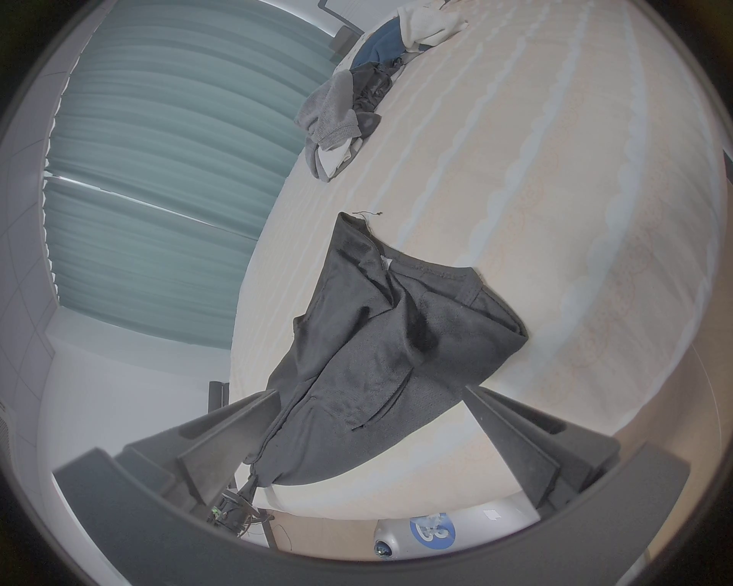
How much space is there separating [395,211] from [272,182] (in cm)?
158.3

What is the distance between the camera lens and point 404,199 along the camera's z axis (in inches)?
7.95

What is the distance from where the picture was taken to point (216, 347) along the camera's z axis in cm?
212.9

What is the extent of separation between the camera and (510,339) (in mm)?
94

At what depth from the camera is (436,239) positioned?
0.159 m

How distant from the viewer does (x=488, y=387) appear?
3.96 inches

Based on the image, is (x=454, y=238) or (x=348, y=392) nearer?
(x=454, y=238)

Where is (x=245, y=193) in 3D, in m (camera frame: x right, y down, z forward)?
(-0.957, -0.785, 1.317)

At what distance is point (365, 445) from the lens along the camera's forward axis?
0.151 m

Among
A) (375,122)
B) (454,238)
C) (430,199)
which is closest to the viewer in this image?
(454,238)

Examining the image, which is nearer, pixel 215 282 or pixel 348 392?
pixel 348 392

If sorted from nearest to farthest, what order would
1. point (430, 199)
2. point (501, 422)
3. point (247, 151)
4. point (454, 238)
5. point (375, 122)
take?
1. point (501, 422)
2. point (454, 238)
3. point (430, 199)
4. point (375, 122)
5. point (247, 151)

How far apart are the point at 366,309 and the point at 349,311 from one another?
2.3cm

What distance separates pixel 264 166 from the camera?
4.111 feet

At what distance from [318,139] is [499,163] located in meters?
0.328

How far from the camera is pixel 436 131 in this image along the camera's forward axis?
7.26 inches

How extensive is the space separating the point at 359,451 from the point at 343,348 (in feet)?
0.336

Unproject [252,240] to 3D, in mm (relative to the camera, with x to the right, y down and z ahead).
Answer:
(-1010, -468, 1582)

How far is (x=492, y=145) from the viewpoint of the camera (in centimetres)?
12.8

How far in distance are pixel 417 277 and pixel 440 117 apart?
8.15 inches

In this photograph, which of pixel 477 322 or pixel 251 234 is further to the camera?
pixel 251 234

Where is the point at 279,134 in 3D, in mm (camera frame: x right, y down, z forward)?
(-642, -1170, 1146)

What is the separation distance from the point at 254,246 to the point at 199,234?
0.508 m
